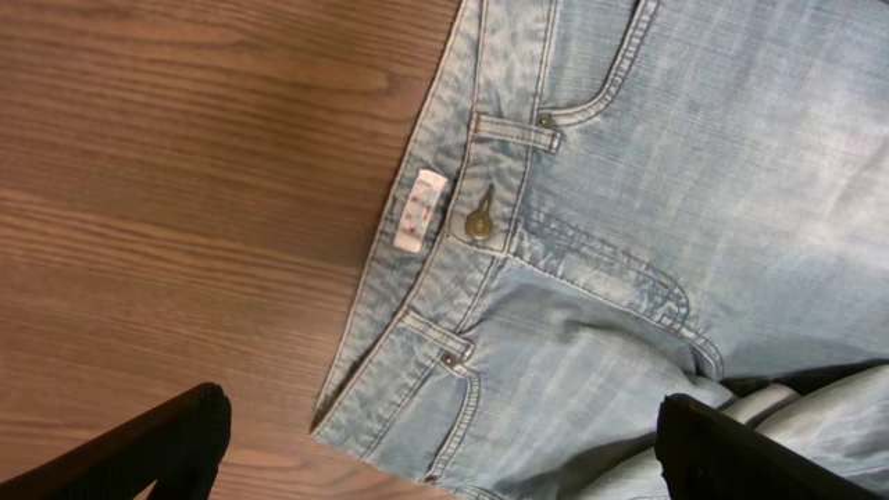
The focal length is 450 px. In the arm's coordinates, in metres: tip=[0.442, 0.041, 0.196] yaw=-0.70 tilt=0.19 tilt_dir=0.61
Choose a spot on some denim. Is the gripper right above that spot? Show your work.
Denim: at (668, 124)
Spot straight below the gripper: (429, 217)
Offset right in the picture ≈ 0.149 m
Offset up in the picture ≈ 0.059 m
Picture right, in the arm's axes = (cos(yaw), sin(yaw)) = (cos(-0.70), sin(-0.70)) = (0.765, -0.644)
Picture up, in the arm's axes = (-sin(yaw), cos(yaw)) = (0.644, 0.765)
Move = offset right · picture right + offset up · picture up = 0.149 · (0.765, -0.644) + 0.059 · (0.644, 0.765) = (0.152, -0.051) m
Target = tip + move = (0.442, 0.041) + (0.152, -0.051) = (0.594, -0.010) m
Distance to move = √(0.152² + (-0.051)²) = 0.160 m
Lined up (within 0.02 m)? 0.160 ≥ 0.02, so no
